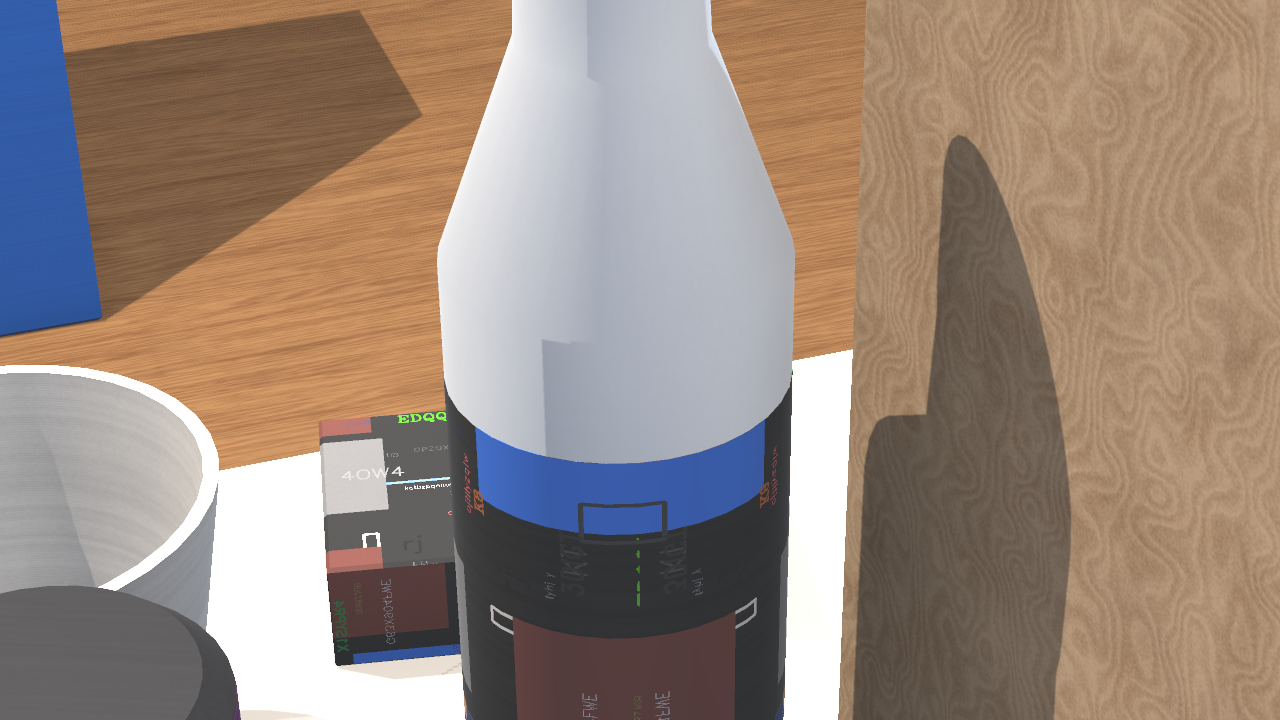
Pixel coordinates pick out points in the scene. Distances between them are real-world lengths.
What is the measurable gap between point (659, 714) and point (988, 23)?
0.438 feet

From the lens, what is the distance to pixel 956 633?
438 mm

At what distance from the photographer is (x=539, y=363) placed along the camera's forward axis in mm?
393

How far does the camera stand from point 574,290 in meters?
0.387

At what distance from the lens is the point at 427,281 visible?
191.8cm

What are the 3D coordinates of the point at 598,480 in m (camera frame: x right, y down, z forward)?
(-0.007, 0.020, 0.402)

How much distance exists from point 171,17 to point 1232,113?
2116 millimetres

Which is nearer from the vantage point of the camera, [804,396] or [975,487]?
[975,487]

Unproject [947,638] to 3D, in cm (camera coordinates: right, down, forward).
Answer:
(5.5, 5.0, 44.2)

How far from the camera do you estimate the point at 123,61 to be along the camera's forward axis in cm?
227.1

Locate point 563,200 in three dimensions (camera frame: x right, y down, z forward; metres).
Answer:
(-0.012, -0.025, 0.385)

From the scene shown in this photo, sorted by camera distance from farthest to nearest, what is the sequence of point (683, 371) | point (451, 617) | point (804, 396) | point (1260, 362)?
point (804, 396) > point (451, 617) > point (683, 371) > point (1260, 362)

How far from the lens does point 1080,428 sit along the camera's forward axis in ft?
1.253

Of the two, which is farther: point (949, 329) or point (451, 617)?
point (451, 617)

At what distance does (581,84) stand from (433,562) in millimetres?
174

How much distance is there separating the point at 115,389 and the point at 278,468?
0.117 meters

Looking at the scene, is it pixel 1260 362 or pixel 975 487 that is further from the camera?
pixel 975 487

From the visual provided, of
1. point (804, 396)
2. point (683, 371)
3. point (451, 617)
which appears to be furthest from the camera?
point (804, 396)

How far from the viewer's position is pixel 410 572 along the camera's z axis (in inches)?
20.80

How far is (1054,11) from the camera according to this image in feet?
1.185

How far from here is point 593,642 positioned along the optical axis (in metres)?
0.420

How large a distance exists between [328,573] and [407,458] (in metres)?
0.044

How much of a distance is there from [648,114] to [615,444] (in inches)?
2.15
